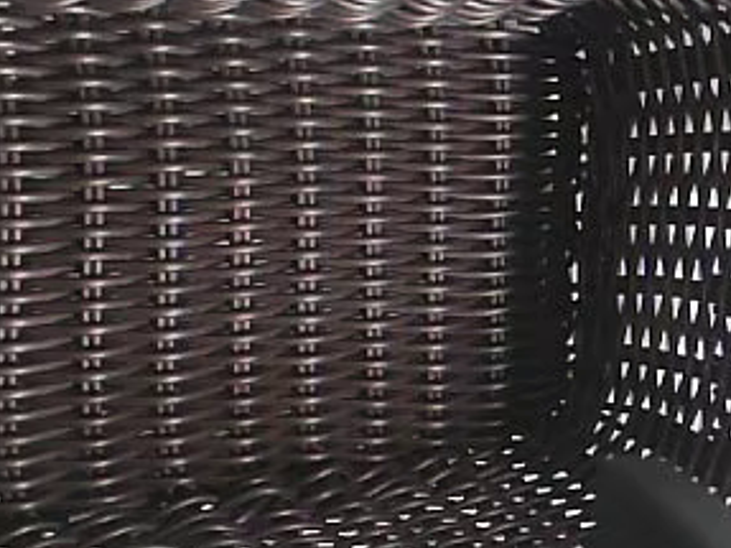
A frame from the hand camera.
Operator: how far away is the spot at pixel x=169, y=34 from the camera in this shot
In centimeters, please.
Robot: About 29.2 centimeters.
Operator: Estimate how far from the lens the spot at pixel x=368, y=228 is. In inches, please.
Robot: About 12.9 inches.
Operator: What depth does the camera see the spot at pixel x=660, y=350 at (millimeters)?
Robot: About 345 millimeters.
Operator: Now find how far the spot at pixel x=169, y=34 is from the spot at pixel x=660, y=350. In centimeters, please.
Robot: About 15.0 centimeters.
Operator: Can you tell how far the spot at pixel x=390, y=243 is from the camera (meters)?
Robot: About 0.332 meters.
